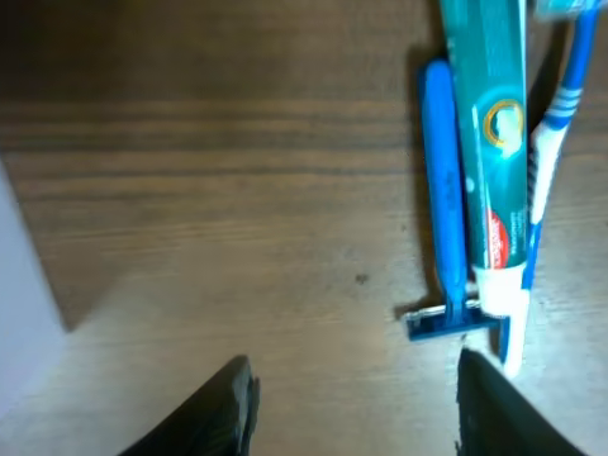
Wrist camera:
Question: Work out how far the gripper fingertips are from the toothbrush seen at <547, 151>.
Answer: 4.5 inches

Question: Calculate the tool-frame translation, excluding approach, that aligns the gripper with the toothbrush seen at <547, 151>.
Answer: 3.0 inches to the right / 1.3 inches up

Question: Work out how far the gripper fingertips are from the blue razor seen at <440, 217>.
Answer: 3.3 inches

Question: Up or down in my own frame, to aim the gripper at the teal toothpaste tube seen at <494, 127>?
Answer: up

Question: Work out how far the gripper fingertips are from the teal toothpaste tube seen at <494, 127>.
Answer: 3.8 inches

